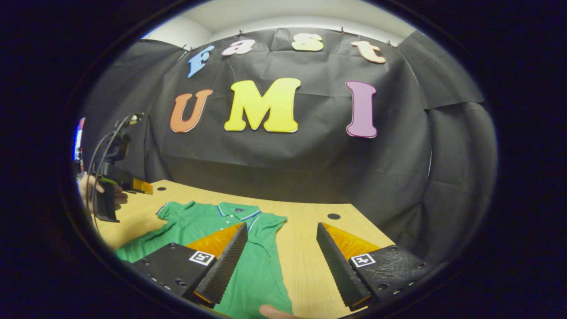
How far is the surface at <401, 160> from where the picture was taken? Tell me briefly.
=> Approximately 50.3 cm.
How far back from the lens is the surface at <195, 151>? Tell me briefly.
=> 63.1 cm or so.
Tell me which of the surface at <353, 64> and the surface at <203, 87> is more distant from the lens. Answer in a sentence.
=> I think the surface at <203, 87>.
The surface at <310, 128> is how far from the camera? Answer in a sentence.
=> The surface at <310, 128> sits about 56.5 cm away.
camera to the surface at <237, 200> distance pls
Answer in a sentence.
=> It's 59.4 cm away.
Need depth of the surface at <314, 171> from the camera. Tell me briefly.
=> 59.0 cm.
